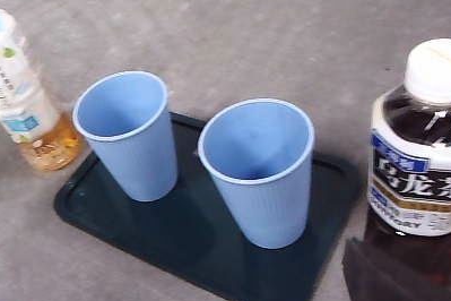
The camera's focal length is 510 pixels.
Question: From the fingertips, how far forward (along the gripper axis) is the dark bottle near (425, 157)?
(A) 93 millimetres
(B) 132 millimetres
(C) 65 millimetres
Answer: (B) 132 millimetres

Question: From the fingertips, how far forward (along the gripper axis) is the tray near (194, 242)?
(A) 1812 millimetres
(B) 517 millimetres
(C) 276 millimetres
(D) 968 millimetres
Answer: (C) 276 millimetres

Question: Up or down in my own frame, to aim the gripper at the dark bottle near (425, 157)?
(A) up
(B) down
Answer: (B) down

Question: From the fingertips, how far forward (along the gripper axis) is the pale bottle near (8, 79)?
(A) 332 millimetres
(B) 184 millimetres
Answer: (A) 332 millimetres

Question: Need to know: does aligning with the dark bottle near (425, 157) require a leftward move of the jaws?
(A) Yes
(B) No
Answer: (B) No

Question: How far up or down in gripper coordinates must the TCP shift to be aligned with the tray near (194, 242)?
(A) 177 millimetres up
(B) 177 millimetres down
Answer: (B) 177 millimetres down

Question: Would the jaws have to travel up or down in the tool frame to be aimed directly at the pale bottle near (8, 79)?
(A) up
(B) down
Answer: (B) down

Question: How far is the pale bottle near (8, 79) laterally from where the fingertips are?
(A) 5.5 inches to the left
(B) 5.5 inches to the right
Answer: (A) 5.5 inches to the left

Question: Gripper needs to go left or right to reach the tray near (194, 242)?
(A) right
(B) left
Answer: (A) right

